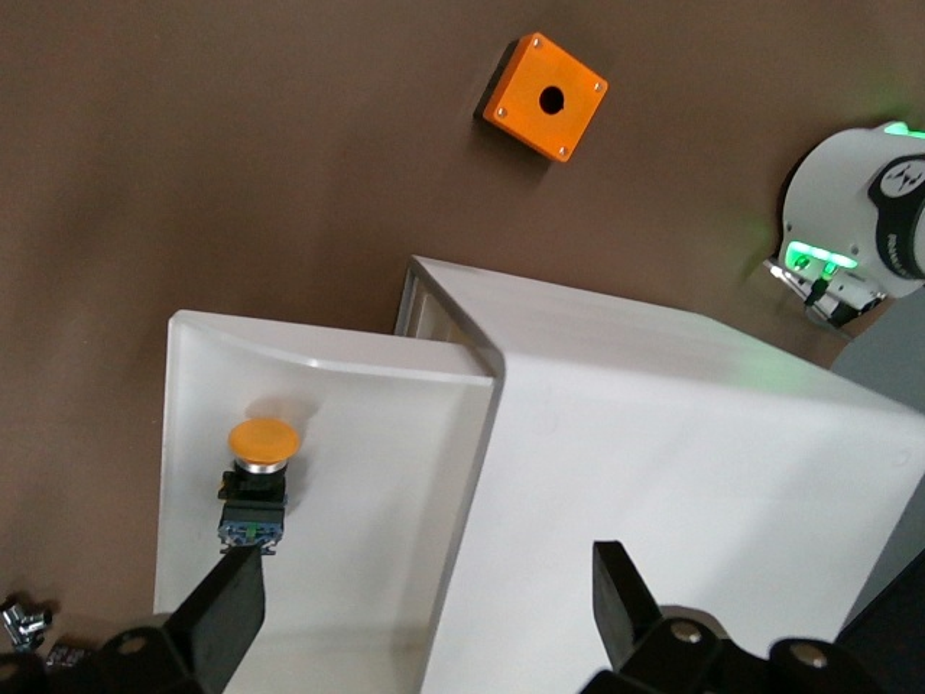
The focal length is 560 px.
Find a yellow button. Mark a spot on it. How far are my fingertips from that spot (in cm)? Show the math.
Where the fingertips would meet: pixel (429, 553), depth: about 16.4 cm
Yellow button: pixel (262, 441), depth: about 31.8 cm
Ahead = object depth - fingertip depth = 31.8 - 16.4 = 15.4 cm
Right of the fingertips: about -10.6 cm
Down from the fingertips: about -0.7 cm
Distance = sqrt(ahead^2 + right^2 + down^2) = sqrt(15.4^2 + (-10.6)^2 + (-0.7)^2) = 18.7 cm
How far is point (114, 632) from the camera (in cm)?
62.3
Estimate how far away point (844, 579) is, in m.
0.431
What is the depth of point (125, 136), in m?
0.444
